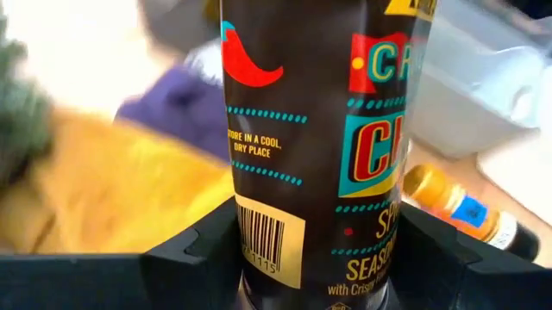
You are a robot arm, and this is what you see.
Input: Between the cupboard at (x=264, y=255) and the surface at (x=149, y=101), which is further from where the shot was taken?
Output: This photo doesn't show any cupboard.
Input: what depth is the surface at (x=395, y=129) at
Use mm. Roughly is fine.
Output: It's about 61 millimetres away.
